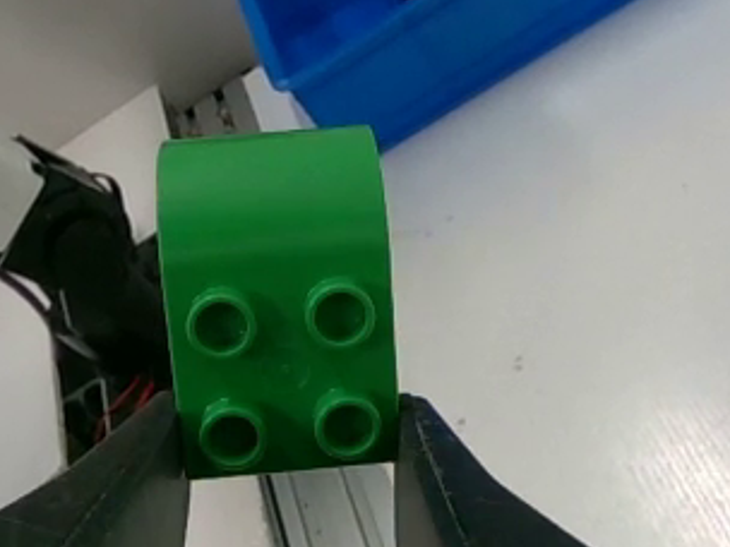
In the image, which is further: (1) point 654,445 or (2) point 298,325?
(1) point 654,445

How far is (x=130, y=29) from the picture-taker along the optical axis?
0.775m

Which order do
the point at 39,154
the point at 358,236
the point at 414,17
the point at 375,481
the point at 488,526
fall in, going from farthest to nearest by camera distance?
1. the point at 414,17
2. the point at 39,154
3. the point at 375,481
4. the point at 358,236
5. the point at 488,526

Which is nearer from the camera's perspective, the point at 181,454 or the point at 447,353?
the point at 181,454

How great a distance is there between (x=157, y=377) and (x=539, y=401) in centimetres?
24.4

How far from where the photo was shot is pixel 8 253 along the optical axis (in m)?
0.495

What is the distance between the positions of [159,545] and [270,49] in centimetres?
52.1

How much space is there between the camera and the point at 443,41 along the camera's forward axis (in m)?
0.577

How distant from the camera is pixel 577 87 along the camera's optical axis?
0.573 m

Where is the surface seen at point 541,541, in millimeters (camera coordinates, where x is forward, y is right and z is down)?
(88, 16, 25)

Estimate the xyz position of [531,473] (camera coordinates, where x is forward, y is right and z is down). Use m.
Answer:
(0.433, 0.076, 0.092)

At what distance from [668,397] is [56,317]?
0.345 m

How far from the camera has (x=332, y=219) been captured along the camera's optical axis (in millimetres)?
129

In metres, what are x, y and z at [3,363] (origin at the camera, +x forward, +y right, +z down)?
(0.683, -0.267, 0.066)

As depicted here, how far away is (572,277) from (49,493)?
0.416 meters

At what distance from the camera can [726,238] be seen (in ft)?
1.510

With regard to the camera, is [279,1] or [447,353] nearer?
[447,353]

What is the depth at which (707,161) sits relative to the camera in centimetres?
49.4

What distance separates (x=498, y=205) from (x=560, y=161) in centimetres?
4.3

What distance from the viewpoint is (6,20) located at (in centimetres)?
74.2

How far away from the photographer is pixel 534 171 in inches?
21.55

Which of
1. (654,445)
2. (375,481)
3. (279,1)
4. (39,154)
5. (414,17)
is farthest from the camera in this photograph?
(279,1)

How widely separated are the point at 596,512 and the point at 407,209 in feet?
0.772
